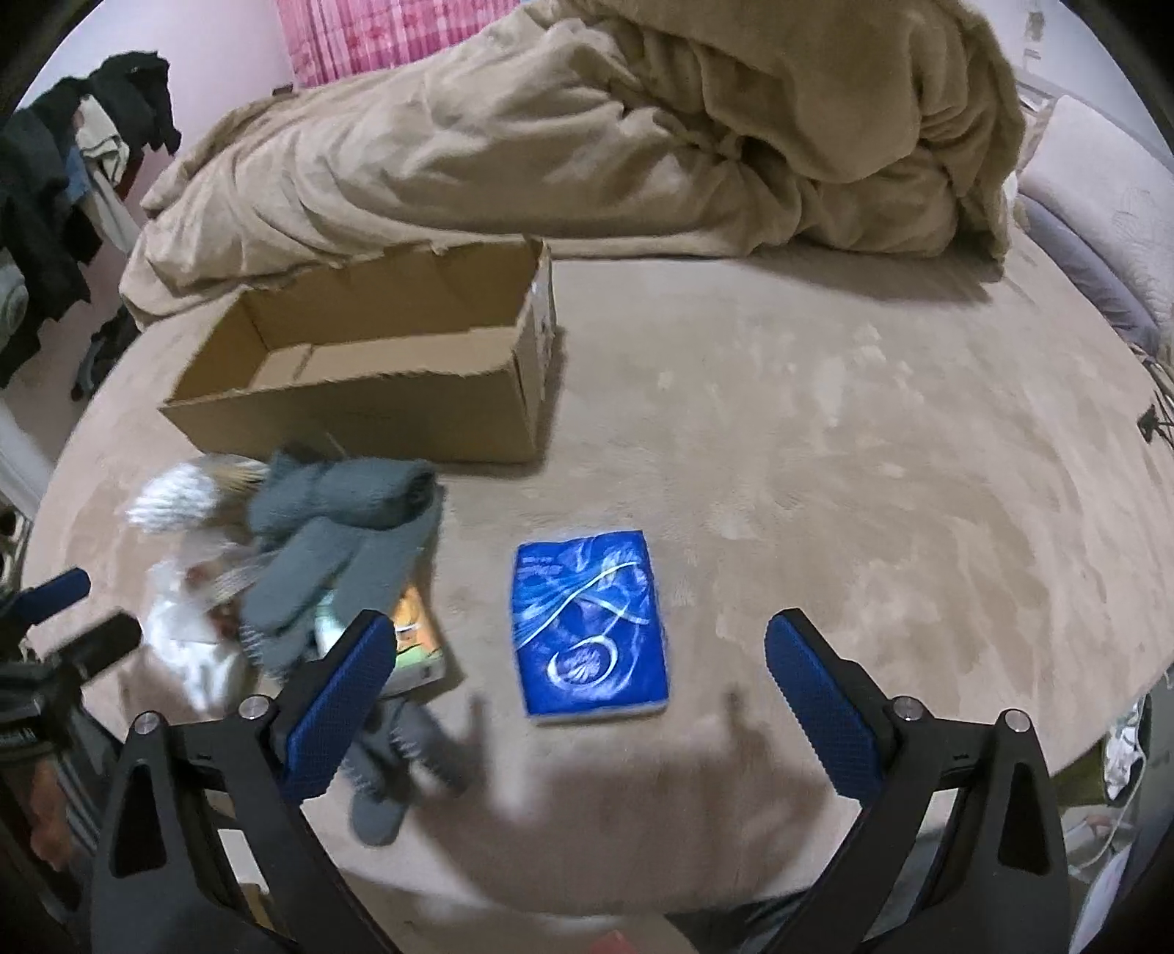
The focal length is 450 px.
What's the distance between the cardboard box seen at [382, 382] and the bed seen at [880, 478], in millimetres?
Approximately 258 mm.
For the bed seen at [880, 478] and the blue tissue pack seen at [591, 629], whose distance to the camera is larger?
Looks like the bed.
How broad is the blue tissue pack seen at [591, 629], in millimetres?
I'd say 58 mm.
How far does the camera sit from the cardboard box seen at [382, 382], in millimetres?
Maybe 179 mm.
